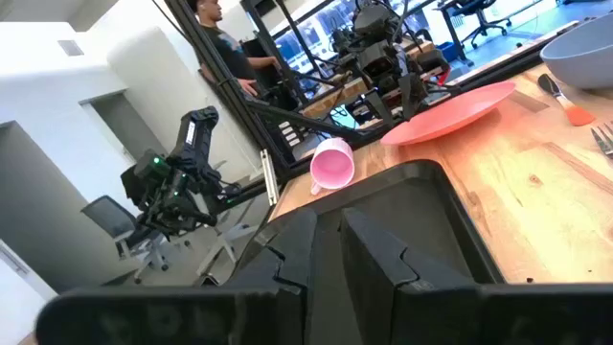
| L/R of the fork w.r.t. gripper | right |
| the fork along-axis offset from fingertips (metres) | 0.227 |
